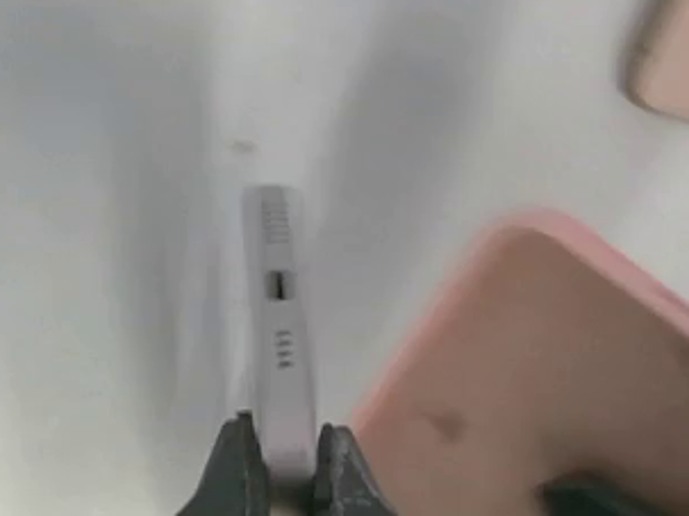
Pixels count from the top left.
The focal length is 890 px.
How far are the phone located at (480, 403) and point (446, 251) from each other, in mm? Looks like 85 mm.
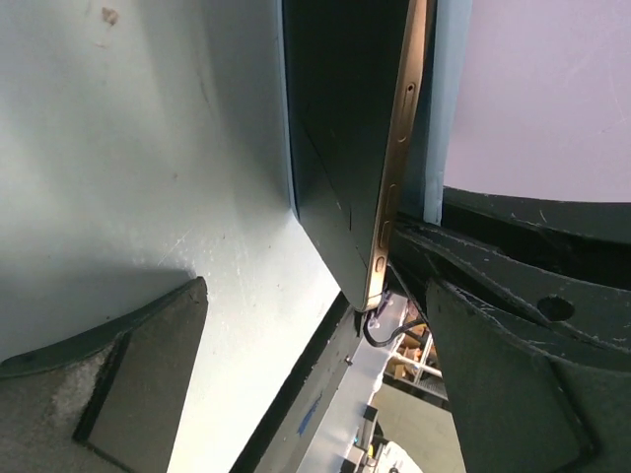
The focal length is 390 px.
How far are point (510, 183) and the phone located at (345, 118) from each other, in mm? Looks like 675 mm.
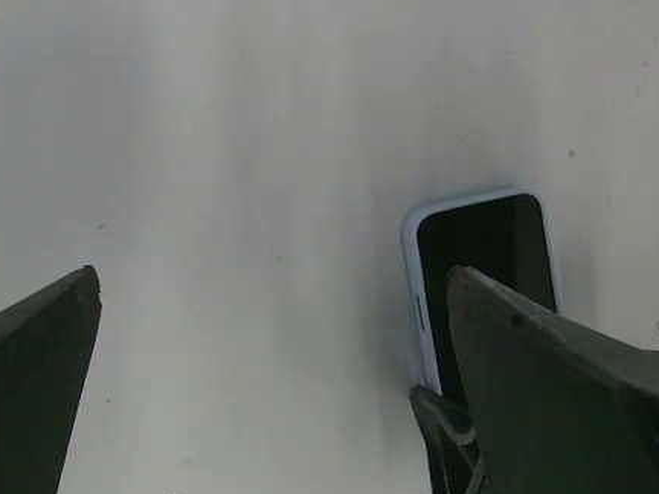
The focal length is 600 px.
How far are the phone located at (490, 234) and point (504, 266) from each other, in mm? Looks like 20 mm.
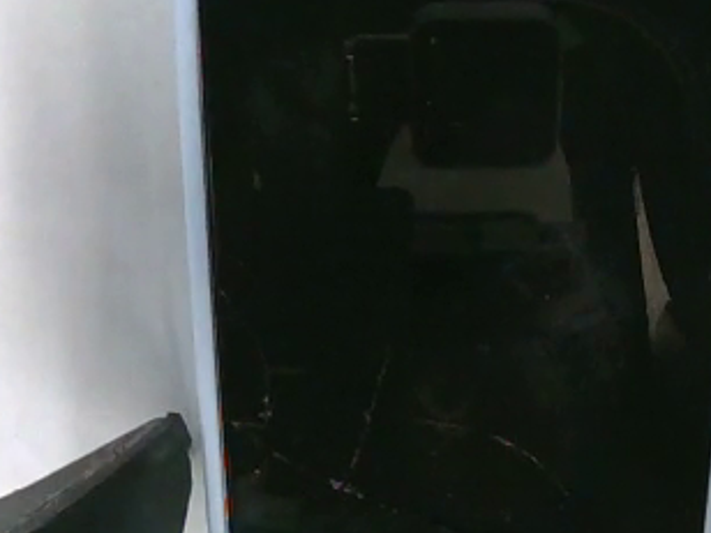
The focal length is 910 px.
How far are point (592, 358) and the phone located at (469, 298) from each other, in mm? Looks like 20 mm.
